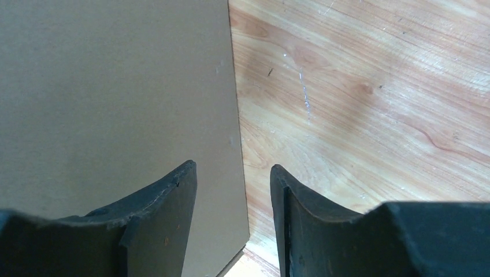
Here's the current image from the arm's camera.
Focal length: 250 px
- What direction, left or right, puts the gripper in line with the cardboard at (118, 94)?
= left
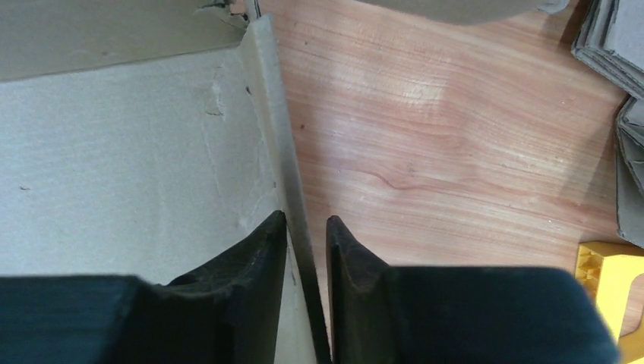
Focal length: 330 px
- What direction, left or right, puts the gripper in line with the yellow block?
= right
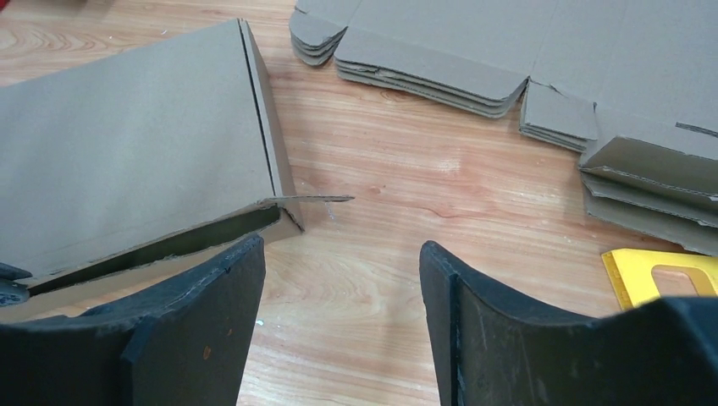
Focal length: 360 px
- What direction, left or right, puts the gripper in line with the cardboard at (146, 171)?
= left
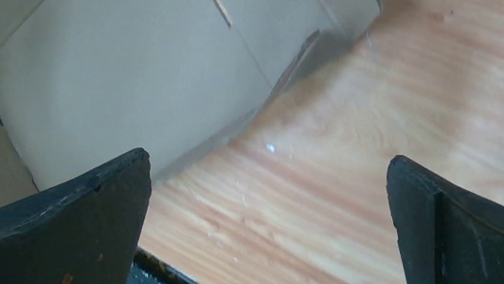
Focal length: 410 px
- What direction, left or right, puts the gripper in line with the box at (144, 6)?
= left
